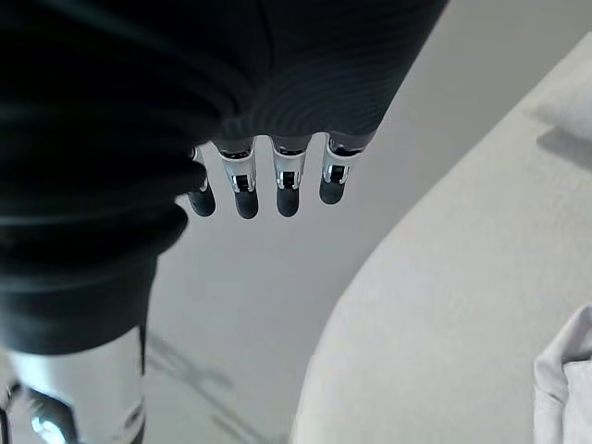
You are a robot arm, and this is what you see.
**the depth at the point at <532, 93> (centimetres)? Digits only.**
38.7

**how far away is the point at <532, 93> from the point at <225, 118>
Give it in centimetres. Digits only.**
49.5

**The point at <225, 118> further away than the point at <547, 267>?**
no

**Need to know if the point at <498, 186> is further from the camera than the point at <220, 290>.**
no

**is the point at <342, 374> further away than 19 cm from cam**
yes

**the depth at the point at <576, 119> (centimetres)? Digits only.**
33.2

